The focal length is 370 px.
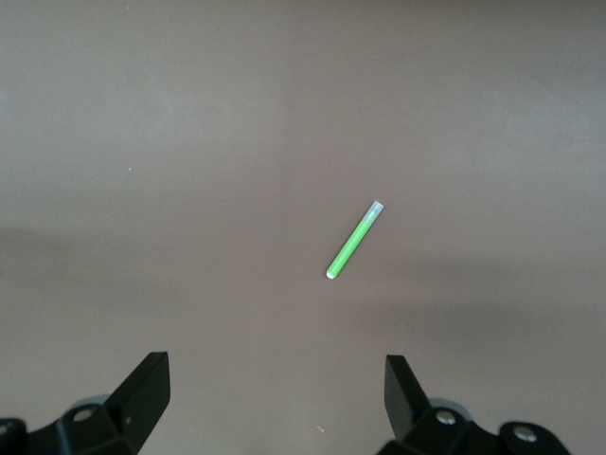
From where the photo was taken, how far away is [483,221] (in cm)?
53.7

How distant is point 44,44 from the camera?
515 mm

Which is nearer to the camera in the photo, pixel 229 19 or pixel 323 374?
pixel 229 19

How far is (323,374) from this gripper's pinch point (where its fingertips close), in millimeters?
454

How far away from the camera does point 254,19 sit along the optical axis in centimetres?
50.3

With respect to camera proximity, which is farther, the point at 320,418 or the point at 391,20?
the point at 320,418

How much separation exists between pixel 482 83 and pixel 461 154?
0.10m

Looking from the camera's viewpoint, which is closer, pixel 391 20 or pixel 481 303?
pixel 391 20

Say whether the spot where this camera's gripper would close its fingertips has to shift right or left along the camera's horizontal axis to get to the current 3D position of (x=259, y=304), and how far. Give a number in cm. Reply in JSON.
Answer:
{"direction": "left", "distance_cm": 5.9}

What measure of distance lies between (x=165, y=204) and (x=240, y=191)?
0.377 feet

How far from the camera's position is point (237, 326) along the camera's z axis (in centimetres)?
57.3

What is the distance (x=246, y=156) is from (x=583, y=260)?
523mm

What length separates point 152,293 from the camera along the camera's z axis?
0.57m

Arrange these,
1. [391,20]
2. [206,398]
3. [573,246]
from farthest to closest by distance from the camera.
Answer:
1. [206,398]
2. [573,246]
3. [391,20]

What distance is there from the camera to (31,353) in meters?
0.59

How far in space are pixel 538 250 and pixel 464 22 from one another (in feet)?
1.13

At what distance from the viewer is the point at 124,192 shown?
54.5cm

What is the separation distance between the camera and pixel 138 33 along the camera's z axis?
50.9 cm

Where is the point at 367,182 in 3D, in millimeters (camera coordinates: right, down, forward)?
(91, -67, 533)

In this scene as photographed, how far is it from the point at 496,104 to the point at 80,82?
0.59 meters

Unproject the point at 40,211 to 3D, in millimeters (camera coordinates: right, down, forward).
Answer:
(-404, -26, 553)

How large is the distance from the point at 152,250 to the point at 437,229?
430mm

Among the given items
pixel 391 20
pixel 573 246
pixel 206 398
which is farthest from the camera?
pixel 206 398

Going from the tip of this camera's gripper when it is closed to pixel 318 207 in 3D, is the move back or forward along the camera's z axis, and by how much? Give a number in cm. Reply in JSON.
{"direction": "forward", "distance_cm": 37.6}

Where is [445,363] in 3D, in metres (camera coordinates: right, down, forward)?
(0.220, 0.211, 0.573)

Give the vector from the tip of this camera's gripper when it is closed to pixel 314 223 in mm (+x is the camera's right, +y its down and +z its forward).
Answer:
(25, -68, 380)

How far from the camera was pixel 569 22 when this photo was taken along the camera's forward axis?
0.49m
